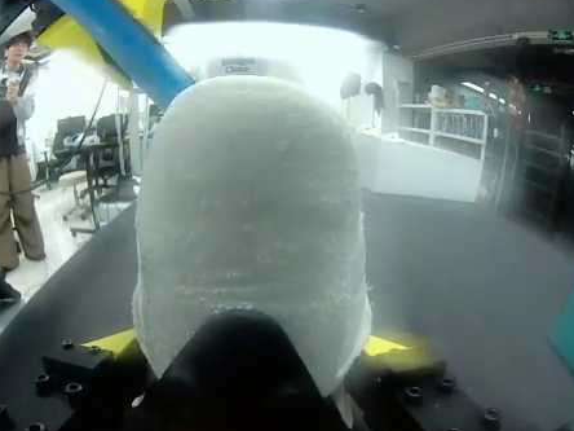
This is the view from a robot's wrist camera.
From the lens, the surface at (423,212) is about 0.394 m away.
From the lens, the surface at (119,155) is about 2.003 m away.
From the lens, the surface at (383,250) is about 0.257 m away.
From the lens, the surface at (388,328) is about 0.151 m away.
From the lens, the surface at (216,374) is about 0.057 m away.
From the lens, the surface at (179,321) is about 0.066 m away.
